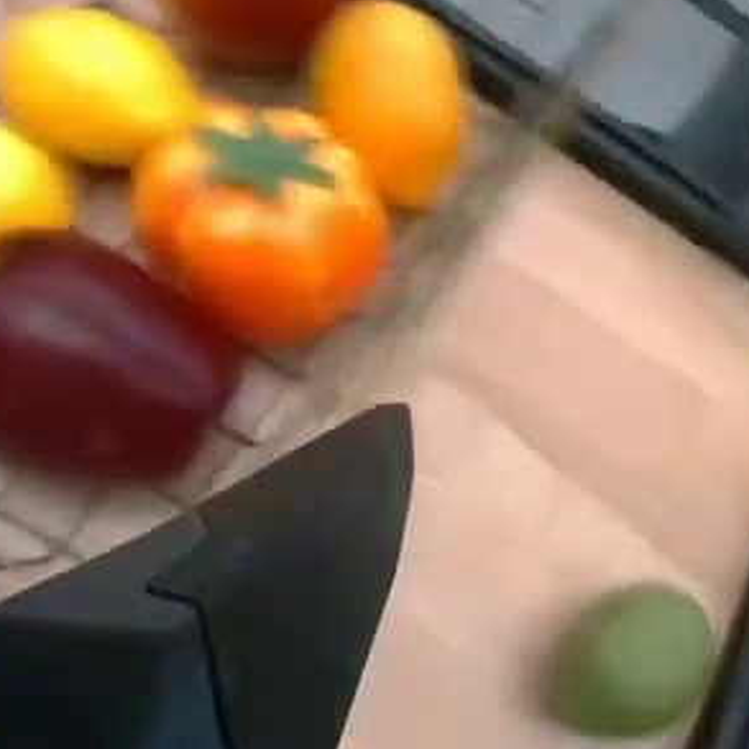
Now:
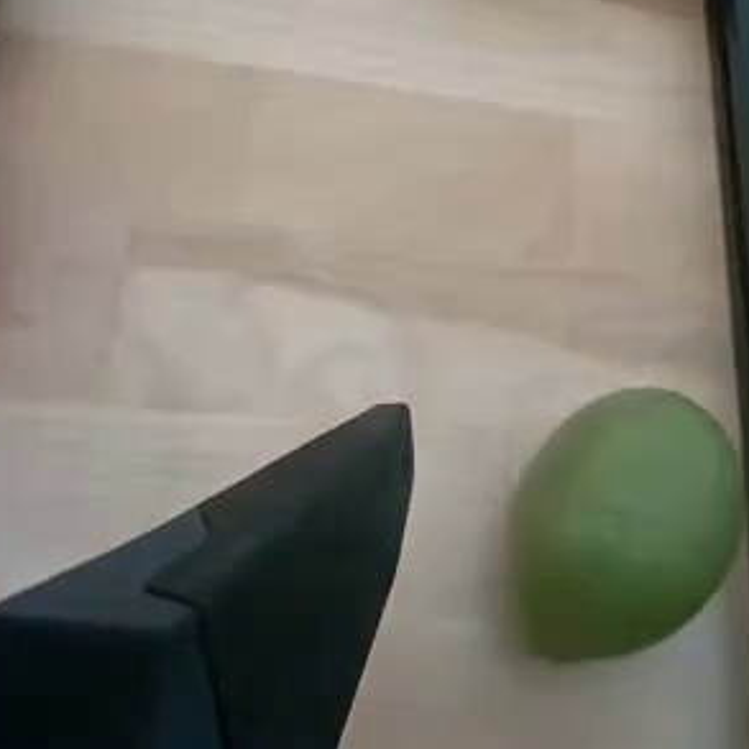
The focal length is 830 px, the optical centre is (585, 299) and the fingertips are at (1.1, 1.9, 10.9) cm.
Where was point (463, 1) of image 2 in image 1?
[684, 294]
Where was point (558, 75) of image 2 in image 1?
[712, 362]
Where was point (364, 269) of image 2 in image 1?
[548, 431]
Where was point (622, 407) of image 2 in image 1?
[663, 595]
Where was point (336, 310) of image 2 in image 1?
[525, 450]
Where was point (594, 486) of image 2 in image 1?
[625, 631]
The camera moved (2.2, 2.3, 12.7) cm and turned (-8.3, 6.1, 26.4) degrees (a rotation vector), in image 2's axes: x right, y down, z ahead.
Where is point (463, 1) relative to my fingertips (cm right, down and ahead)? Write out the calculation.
Match in image 1: (684, 294)
Lens distortion: small
Corrected for the turn = (684, 294) rotated by (8.3, -6.1, -26.4) degrees = (559, 153)
Shift in y = 153 - 1 = 152 px
Pixels from centre = 153 - 299 = -146 px
Depth = (focal length · move down - pixels from centre · move ahead) / shift = (830 · 2.3 - (-146) · 12.7) / 152 = (1909 - (-1854.2)) / 152 = 3763.2 / 152 = 24.8 cm
Right of the camera = (x - centre x) · depth / focal length = (463 - 585) · 24.8 / 830 = -3.6 cm
Down from the camera = (y - centre y) · depth / focal length = (1 - 299) · 24.8 / 830 = -8.9 cm
Offset = (right, down, depth) - fingertips = (-3.6, -8.9, 24.8) - (1.1, 1.9, 10.9) = (-4.7, -10.8, 13.9) cm
Between the fingers? no
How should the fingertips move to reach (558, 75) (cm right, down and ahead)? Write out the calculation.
Match in image 1: (712, 362)
Lens distortion: small
Corrected for the turn = (712, 362) rotated by (8.3, -6.1, -26.4) degrees = (613, 203)
Shift in y = 203 - 75 = 128 px
Pixels from centre = 203 - 299 = -96 px
Depth = (focal length · move down - pixels from centre · move ahead) / shift = (830 · 2.3 - (-96) · 12.7) / 128 = (1909 - (-1219.2)) / 128 = 3128.2 / 128 = 24.4 cm
Right of the camera = (x - centre x) · depth / focal length = (558 - 585) · 24.4 / 830 = -0.8 cm
Down from the camera = (y - centre y) · depth / focal length = (75 - 299) · 24.4 / 830 = -6.6 cm
Offset = (right, down, depth) - fingertips = (-0.8, -6.6, 24.4) - (1.1, 1.9, 10.9) = (-1.9, -8.5, 13.5) cm
Between the fingers? no
